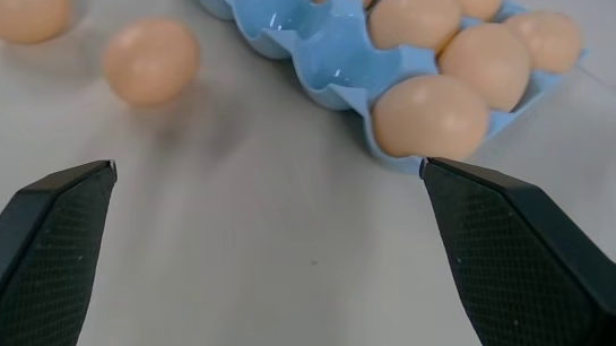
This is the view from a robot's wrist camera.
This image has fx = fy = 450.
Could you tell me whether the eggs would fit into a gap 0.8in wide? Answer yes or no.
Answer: no
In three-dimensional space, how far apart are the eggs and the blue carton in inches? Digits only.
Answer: 4
